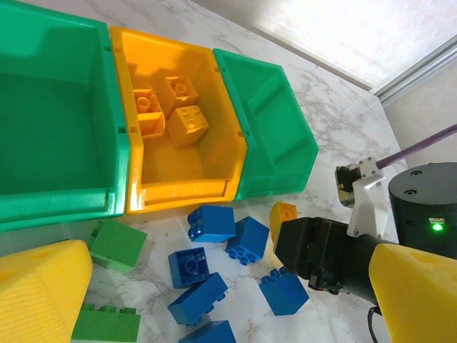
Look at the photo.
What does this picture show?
It shows colored toy bricks and plastic bins on a marbled surface, with robotic grippers reaching in.
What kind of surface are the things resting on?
They are on a white and grey marble-patterned surface.
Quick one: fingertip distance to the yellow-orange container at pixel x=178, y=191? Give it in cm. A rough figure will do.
19
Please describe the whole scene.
Two green bins and a yellow-orange bin sit side by side on a marbled surface, with a few orange toy bricks inside the middle bin. Blue and green toy bricks lie loose in front of the bins, and a black robotic device near the right holds or touches another orange brick. Yellow gripper fingers show at the lower edges of the view.
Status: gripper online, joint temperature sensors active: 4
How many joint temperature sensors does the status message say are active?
4 sensors
